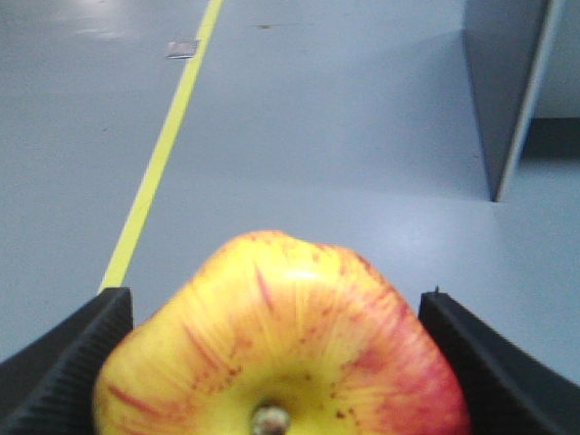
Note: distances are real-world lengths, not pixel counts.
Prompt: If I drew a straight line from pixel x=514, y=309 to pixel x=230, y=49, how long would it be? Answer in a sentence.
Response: I'd say 1.37m.

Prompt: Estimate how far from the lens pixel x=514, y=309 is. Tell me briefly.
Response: About 1.16m from the camera.

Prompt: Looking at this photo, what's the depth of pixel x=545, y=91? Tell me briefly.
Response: Estimated at 1.43m.

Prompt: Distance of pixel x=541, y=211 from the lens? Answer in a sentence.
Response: I'd estimate 1.31m.

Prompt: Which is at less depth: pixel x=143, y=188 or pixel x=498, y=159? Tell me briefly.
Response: Pixel x=498, y=159, it seems.

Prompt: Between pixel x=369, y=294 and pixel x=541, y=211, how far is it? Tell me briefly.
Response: Looks like 1.36m.

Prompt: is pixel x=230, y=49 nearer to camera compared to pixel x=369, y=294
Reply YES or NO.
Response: NO

